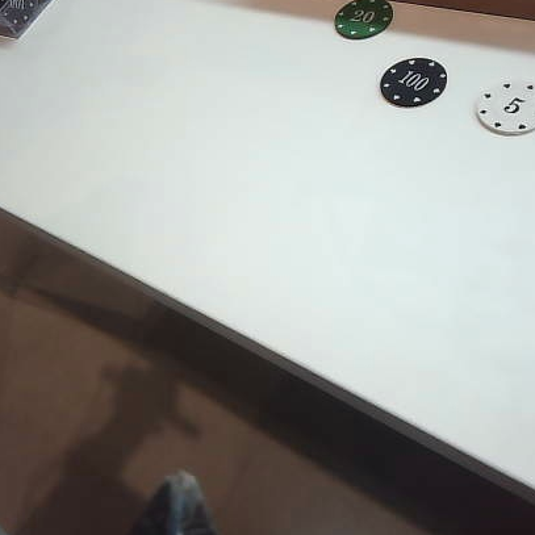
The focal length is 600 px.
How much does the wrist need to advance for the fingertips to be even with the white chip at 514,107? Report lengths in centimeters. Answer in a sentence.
The fingertips would draw even with the white chip at 514,107 after a forward move of 26.7 cm.
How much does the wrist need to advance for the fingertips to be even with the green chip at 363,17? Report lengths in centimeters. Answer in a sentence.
The fingertips would draw even with the green chip at 363,17 after a forward move of 36.8 cm.
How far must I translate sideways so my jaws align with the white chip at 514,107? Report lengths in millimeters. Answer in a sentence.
The arm's lateral step to align the jaws with the white chip at 514,107 is 158 mm right.
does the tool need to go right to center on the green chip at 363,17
yes
